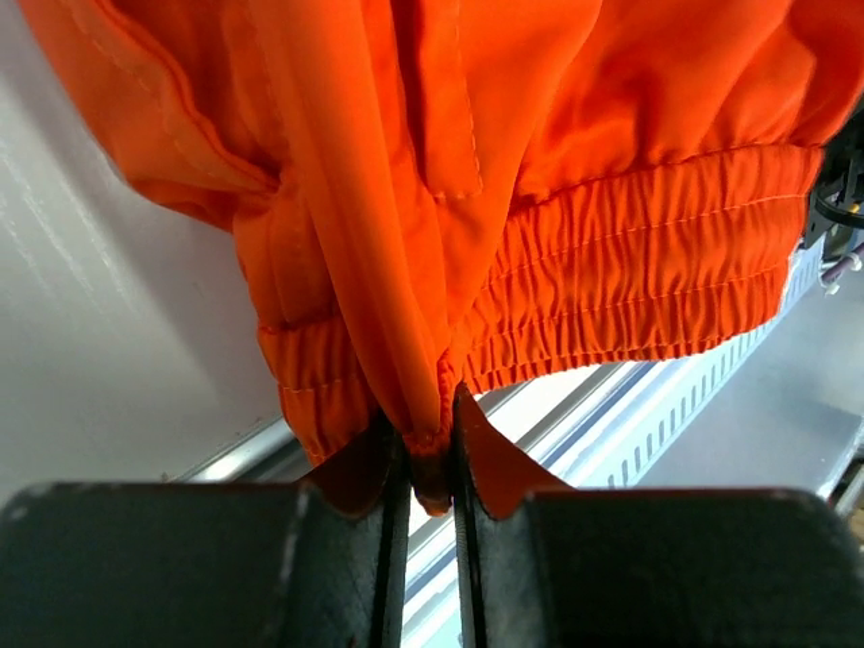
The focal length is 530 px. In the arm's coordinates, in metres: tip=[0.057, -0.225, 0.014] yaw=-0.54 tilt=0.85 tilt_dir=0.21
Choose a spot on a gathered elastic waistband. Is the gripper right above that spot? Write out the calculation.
Gathered elastic waistband: at (635, 270)
Going straight down, the gripper lands at: (396, 373)
Gap right in the image ~ 0.037 m
Gap up in the image ~ 0.035 m
Image right, in the arm's axes = (cos(yaw), sin(yaw)) = (cos(-0.54), sin(-0.54)) = (0.858, -0.514)
Image up, in the arm's axes = (-sin(yaw), cos(yaw)) = (0.514, 0.858)
Move = gap right * image right + gap up * image up = 0.037 * (0.858, -0.514) + 0.035 * (0.514, 0.858) = (0.050, 0.011) m
Target = tip + move = (0.057, -0.225) + (0.050, 0.011) = (0.107, -0.214) m
Length of the move = sqrt(0.050**2 + 0.011**2) = 0.051 m
Lined up (within 0.02 m)? 0.051 >= 0.02, so no
